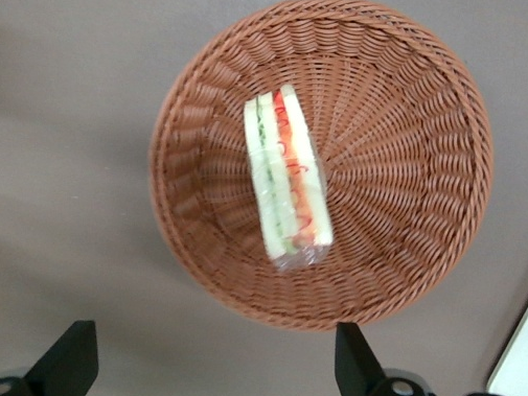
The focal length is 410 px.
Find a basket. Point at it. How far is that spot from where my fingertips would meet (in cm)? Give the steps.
Where the fingertips would meet: pixel (219, 327), depth ~ 16.3 cm
Basket: pixel (391, 102), depth ~ 36.9 cm
Forward = object depth - fingertip depth = 36.9 - 16.3 = 20.6 cm
Right of the fingertips ~ 14.1 cm
Down from the fingertips ~ -13.9 cm
Total distance = sqrt(forward**2 + right**2 + down**2) = sqrt(20.6**2 + 14.1**2 + (-13.9)**2) = 28.6 cm
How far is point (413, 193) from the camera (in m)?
0.390
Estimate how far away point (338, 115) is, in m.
0.369
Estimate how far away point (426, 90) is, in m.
0.347
